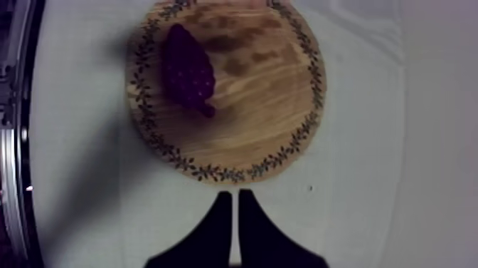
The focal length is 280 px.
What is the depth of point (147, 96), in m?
0.338
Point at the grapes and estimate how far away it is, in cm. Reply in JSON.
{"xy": [186, 67], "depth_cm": 31.7}
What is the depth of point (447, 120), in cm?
43.9
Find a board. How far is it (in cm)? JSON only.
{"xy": [270, 93], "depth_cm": 40.5}
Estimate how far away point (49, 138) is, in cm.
29.9
